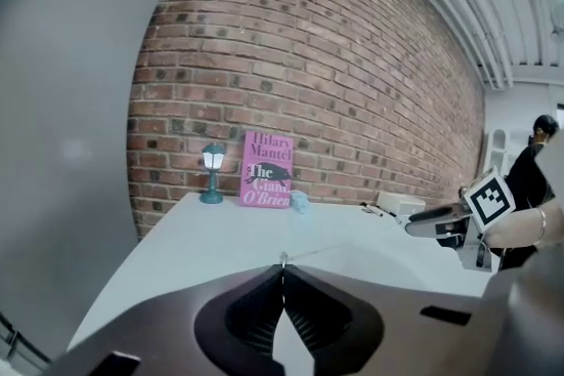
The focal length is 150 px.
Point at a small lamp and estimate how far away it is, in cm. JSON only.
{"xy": [213, 153], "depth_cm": 41.0}
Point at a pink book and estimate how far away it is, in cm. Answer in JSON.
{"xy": [267, 154], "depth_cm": 48.6}
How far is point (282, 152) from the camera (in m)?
0.500
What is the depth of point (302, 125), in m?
0.534
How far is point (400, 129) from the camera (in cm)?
65.5
